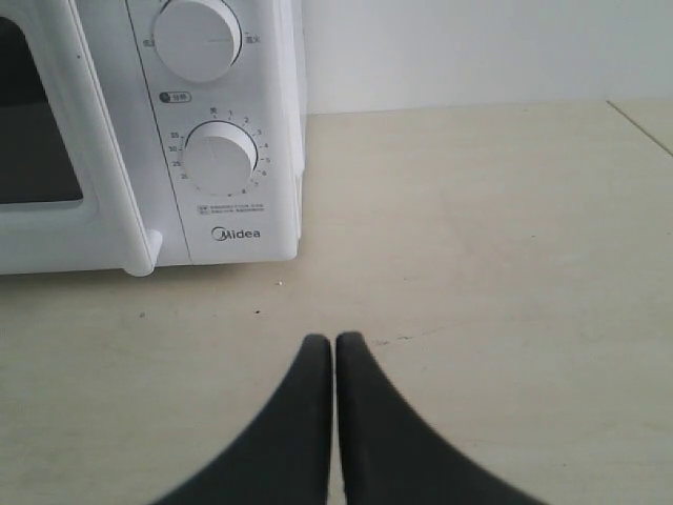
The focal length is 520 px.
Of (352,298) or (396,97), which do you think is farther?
(396,97)

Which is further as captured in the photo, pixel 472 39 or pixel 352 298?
pixel 472 39

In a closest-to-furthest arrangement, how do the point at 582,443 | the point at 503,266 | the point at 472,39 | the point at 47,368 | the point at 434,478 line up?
the point at 434,478 → the point at 582,443 → the point at 47,368 → the point at 503,266 → the point at 472,39

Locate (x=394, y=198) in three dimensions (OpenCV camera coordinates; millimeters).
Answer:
(59, -31, 505)

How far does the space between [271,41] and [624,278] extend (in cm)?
31.0

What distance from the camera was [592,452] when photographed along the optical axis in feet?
0.927

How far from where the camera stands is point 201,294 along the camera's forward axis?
0.399 m

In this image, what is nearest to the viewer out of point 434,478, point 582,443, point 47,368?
point 434,478

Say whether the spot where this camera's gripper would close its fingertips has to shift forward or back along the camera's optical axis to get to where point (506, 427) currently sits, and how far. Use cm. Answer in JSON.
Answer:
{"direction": "forward", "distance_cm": 17.6}

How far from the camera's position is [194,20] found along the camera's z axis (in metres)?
0.278

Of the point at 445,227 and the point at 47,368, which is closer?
the point at 47,368

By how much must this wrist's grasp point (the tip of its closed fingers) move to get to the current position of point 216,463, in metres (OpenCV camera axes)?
(-0.015, -0.001, -0.052)

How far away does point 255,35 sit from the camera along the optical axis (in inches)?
11.58

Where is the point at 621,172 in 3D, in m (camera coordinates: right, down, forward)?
(0.292, -0.059, 0.531)

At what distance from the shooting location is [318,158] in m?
0.581

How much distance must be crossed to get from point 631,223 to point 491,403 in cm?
24.6

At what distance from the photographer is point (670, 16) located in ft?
2.014

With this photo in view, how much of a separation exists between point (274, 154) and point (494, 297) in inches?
7.55

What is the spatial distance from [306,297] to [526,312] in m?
0.159

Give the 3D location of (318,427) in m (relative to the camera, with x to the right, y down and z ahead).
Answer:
(-0.002, 0.030, 0.078)

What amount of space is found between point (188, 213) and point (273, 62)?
124mm

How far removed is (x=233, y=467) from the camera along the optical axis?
0.067 m

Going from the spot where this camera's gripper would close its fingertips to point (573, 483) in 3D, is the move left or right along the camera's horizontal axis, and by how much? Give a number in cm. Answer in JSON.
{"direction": "right", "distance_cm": 12.3}

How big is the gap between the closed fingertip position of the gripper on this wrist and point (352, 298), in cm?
27.0

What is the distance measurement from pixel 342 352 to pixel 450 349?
257 mm

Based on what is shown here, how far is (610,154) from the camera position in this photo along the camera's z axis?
1.849 feet

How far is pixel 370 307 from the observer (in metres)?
0.380
